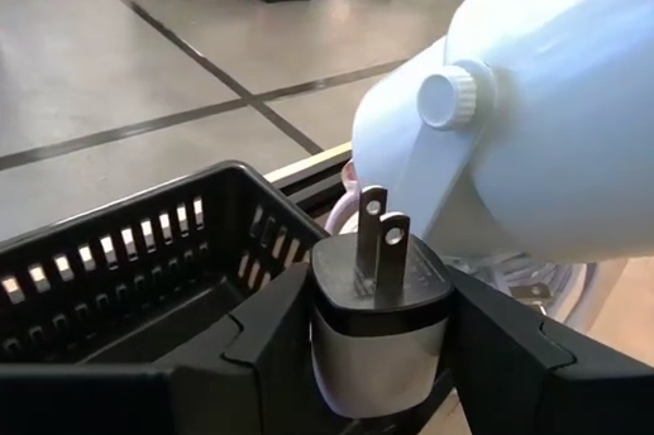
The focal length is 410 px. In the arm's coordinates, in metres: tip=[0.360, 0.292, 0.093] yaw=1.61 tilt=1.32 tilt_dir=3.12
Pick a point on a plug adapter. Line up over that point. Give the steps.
Plug adapter: at (383, 286)
Where the gripper would land: (371, 289)
Gap right in the picture ≈ -0.003 m
Gap up in the picture ≈ -0.014 m
Picture right, in the arm's axes = (cos(yaw), sin(yaw)) = (cos(1.61), sin(1.61)) = (-0.039, 0.999)
Picture up, in the arm's axes = (-sin(yaw), cos(yaw)) = (-0.999, -0.039)
Move = gap right × picture right + gap up × picture up = -0.003 × (-0.039, 0.999) + (-0.014) × (-0.999, -0.039) = (0.014, -0.002) m
Goal = tip + move = (0.360, 0.292) + (0.014, -0.002) = (0.374, 0.290) m
Length of the move = √(0.014² + (-0.002)²) = 0.014 m
Lined up before the move (within 0.02 m)? 0.014 < 0.02, so yes
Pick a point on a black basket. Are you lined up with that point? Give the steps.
Black basket: at (228, 225)
Where the gripper would land: (371, 289)
Gap right in the picture ≈ -0.049 m
Gap up in the picture ≈ 0.064 m
Picture right, in the arm's axes = (cos(yaw), sin(yaw)) = (cos(1.61), sin(1.61)) = (-0.039, 0.999)
Picture up, in the arm's axes = (-sin(yaw), cos(yaw)) = (-0.999, -0.039)
Move = gap right × picture right + gap up × picture up = -0.049 × (-0.039, 0.999) + 0.064 × (-0.999, -0.039) = (-0.062, -0.051) m
Goal = tip + move = (0.360, 0.292) + (-0.062, -0.051) = (0.298, 0.241) m
Length of the move = √((-0.062)² + (-0.051)²) = 0.080 m
Lined up (within 0.02 m)? 0.080 ≥ 0.02, so no
